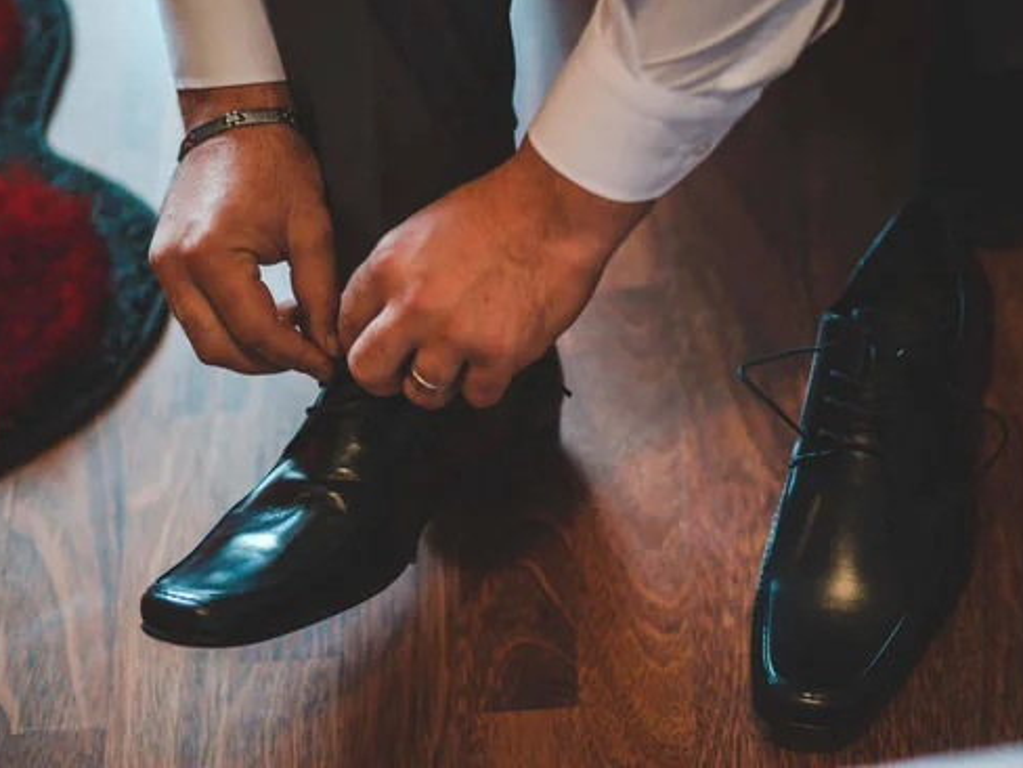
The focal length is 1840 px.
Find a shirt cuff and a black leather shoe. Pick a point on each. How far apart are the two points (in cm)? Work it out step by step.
Shirt cuff: pixel (627, 124), depth ≈ 83.1 cm
Black leather shoe: pixel (873, 494), depth ≈ 98.9 cm
Gap in the image plane ≈ 22.6 cm
Depth gap = 98.9 − 83.1 = 15.8 cm
Total distance = √(gap in the image plane² + depth gap²) = √(22.6² + 15.8²) = 27.6 cm
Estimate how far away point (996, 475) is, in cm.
104.6
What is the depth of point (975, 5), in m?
1.061
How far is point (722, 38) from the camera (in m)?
0.807
